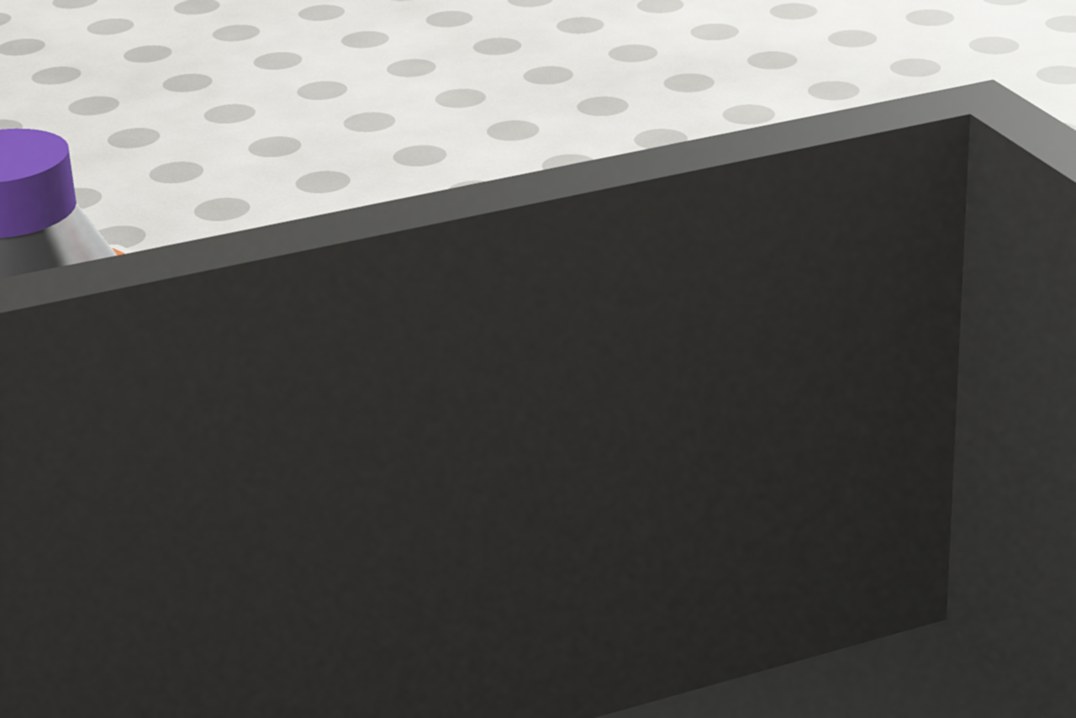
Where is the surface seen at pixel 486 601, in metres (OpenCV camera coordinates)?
(-0.010, 0.047, 0.476)

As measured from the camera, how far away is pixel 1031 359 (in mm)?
468

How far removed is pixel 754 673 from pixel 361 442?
0.11 meters

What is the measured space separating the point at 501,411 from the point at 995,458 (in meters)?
0.10

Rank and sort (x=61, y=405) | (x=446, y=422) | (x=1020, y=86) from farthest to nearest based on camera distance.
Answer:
(x=1020, y=86)
(x=446, y=422)
(x=61, y=405)

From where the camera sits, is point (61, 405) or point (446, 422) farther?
point (446, 422)

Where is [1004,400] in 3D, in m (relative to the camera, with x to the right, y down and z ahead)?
(0.092, 0.008, 0.481)

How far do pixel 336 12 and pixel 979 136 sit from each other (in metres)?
0.45

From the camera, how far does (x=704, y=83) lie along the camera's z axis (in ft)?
2.66

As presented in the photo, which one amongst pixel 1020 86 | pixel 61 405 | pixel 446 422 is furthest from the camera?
pixel 1020 86

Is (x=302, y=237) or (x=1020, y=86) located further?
(x=1020, y=86)

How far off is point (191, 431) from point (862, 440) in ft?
0.46

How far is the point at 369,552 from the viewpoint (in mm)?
460

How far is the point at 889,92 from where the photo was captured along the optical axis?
0.80m

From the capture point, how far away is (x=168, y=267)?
0.42m

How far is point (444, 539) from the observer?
46.6 centimetres

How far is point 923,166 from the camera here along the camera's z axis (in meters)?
0.47

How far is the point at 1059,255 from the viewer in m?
0.45

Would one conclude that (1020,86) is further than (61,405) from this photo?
Yes

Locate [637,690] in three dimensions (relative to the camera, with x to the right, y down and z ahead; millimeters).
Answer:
(20, 68, 500)

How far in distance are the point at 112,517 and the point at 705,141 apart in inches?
5.16

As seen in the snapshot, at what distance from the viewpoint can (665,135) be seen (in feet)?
2.53
